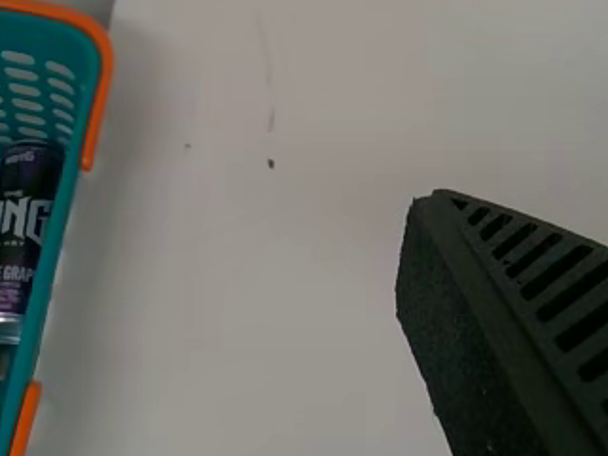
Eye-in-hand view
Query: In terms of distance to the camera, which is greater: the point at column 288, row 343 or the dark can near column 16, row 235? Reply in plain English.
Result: Of the pair the point at column 288, row 343 and the dark can near column 16, row 235, the one farther out is the dark can near column 16, row 235.
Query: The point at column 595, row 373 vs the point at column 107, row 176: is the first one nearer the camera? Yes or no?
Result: Yes
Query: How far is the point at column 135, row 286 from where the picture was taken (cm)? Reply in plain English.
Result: The distance from the camera to the point at column 135, row 286 is 45.4 centimetres.
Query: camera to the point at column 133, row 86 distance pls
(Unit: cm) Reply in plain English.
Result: The depth at the point at column 133, row 86 is 50.9 centimetres.
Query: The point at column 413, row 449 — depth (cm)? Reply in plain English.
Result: Relative to the camera, the point at column 413, row 449 sits at a depth of 44.9 centimetres.
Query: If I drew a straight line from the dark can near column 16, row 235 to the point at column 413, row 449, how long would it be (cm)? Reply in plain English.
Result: The distance of the dark can near column 16, row 235 from the point at column 413, row 449 is about 31.0 centimetres.
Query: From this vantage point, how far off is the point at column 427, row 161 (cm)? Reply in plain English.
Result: The camera's distance to the point at column 427, row 161 comes out to 52.6 centimetres.
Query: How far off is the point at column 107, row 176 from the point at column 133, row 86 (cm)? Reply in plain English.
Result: The 3D distance between the point at column 133, row 86 and the point at column 107, row 176 comes to 7.4 centimetres.
